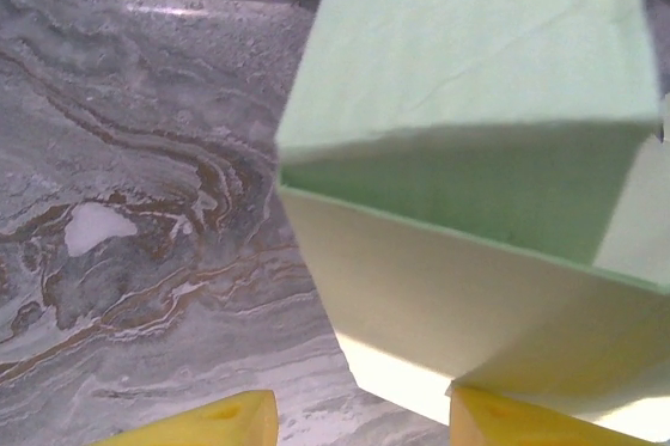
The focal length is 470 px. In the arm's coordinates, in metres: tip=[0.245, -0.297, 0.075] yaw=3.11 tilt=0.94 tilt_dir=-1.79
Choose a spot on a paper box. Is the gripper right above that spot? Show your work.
Paper box: pixel (499, 285)
Where the gripper would land: (315, 437)
Error right in the picture ≈ 0.007 m
Error up in the picture ≈ 0.011 m
Picture right, in the arm's axes = (cos(yaw), sin(yaw)) = (cos(3.11), sin(3.11)) = (-1.000, 0.032)
Picture up, in the arm's axes = (-sin(yaw), cos(yaw)) = (-0.032, -1.000)
Move = error right * picture right + error up * picture up = 0.007 * (-1.000, 0.032) + 0.011 * (-0.032, -1.000) = (-0.007, -0.011) m
Target = tip + move = (0.245, -0.297) + (-0.007, -0.011) = (0.238, -0.308) m
Length of the move = sqrt((-0.007)^2 + (-0.011)^2) = 0.013 m
Lined up (within 0.02 m)? 0.013 < 0.02, so yes
